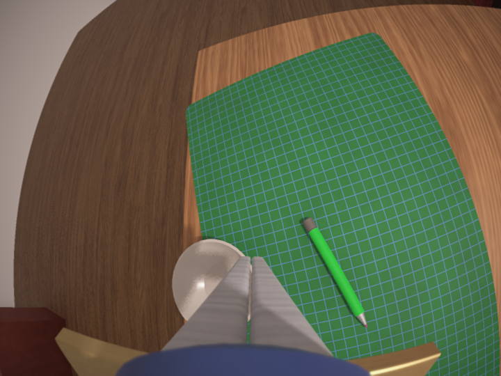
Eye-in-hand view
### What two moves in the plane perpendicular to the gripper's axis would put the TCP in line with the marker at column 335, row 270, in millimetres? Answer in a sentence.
For a straight-on approach to the marker at column 335, row 270, shift the end effector 87 mm right and 84 mm down.

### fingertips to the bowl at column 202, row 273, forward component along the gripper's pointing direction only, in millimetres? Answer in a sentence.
The bowl at column 202, row 273 lies ahead of the gripper tips, along the gripper axis, by 163 mm.

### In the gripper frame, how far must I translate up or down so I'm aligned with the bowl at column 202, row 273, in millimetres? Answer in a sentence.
In the end effector frame, the vertical misalignment between the approach axis and the bowl at column 202, row 273 is 123 mm down.

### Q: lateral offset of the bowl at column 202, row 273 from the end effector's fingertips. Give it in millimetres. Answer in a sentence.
To be in line with the bowl at column 202, row 273, the fingertips should slide 66 mm left.

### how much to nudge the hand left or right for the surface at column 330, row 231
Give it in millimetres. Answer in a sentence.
Compared with the fingertips, the surface at column 330, row 231 sits off to the side by 86 mm right.

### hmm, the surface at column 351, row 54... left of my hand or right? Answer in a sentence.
For alignment with the surface at column 351, row 54, the direction of travel is right.

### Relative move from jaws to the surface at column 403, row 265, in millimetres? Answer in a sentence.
To touch the surface at column 403, row 265, the robot must shift its gripper 162 mm right, 76 mm down and 98 mm forward.

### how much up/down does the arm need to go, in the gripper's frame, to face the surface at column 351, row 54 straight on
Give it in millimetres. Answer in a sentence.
According to the wrist camera, the surface at column 351, row 54 sits relative to the claw's center line at 169 mm up.

